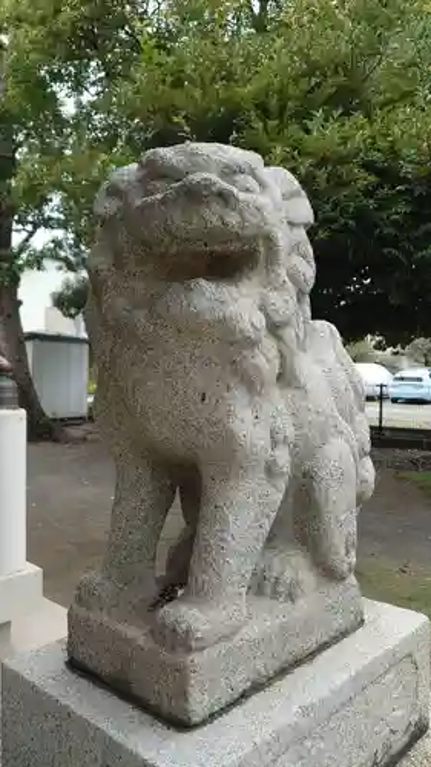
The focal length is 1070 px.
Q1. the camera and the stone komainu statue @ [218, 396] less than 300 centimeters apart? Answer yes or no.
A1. Yes.

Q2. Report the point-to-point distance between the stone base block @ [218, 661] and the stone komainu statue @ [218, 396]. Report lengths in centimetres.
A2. 38 centimeters.

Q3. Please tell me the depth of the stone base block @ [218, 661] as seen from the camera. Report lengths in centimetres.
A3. 153 centimeters.

